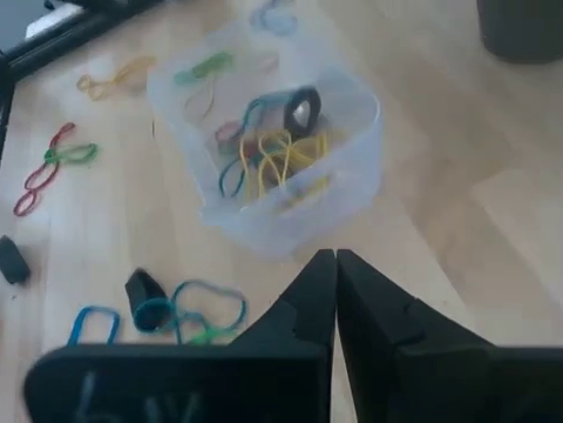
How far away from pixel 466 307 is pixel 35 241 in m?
0.42

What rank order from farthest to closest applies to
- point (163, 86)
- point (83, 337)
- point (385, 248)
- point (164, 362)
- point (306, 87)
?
point (163, 86), point (306, 87), point (83, 337), point (385, 248), point (164, 362)

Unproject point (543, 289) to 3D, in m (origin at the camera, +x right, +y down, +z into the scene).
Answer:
(0.161, 0.048, 0.226)

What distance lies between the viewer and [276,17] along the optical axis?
0.48 meters

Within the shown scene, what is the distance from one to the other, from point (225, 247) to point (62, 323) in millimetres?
162

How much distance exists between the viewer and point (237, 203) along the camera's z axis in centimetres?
34.1

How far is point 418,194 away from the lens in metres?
0.29

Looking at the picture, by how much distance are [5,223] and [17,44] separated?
14.36 inches

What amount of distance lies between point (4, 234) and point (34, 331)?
0.495 feet

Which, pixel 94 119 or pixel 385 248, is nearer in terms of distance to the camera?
pixel 385 248

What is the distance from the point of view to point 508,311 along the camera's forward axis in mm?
226

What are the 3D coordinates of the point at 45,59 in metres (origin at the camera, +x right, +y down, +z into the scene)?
(-0.385, -0.248, 0.624)

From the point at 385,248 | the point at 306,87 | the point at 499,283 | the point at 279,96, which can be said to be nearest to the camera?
the point at 499,283

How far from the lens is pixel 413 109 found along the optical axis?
13.05 inches

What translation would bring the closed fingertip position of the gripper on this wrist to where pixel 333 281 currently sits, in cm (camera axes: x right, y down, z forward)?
(-0.2, -0.3, -2.6)

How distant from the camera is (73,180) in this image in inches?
17.42

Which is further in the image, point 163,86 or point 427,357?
point 163,86

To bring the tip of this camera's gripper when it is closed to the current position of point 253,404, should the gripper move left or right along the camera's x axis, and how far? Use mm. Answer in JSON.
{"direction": "left", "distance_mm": 16}

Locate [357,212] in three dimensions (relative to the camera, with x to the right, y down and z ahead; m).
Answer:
(0.060, 0.000, 0.297)

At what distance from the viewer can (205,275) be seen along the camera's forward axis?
0.31m

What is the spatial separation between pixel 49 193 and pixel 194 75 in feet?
0.72

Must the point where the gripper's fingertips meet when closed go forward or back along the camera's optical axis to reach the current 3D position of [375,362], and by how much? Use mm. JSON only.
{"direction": "back", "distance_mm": 40}

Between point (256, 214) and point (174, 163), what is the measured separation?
173 millimetres

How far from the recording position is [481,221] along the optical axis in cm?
26.0

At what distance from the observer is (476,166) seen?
28.3cm

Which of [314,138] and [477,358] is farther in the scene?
[314,138]

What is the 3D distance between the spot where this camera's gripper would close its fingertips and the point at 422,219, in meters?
0.19
